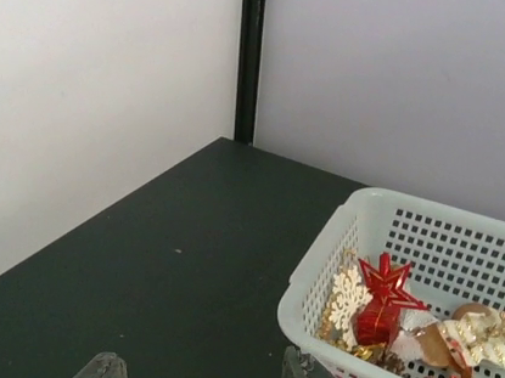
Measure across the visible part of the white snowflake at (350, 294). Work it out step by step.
Actual size ≈ 8.2 cm
Opposite edges: (344, 342), (355, 266)
Size in the image = √((355 − 344)² + (342 − 266)²) = 77 px
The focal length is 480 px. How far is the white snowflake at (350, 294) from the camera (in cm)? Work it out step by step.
Distance = focal length × actual size / size in the image = 480 × 8.2 / 77 = 51.1 cm
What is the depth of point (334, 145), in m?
0.842
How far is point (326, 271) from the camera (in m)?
0.466
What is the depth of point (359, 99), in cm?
77.7
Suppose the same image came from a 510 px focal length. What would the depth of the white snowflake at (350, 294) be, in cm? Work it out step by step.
Distance = focal length × actual size / size in the image = 510 × 8.2 / 77 = 54.3 cm
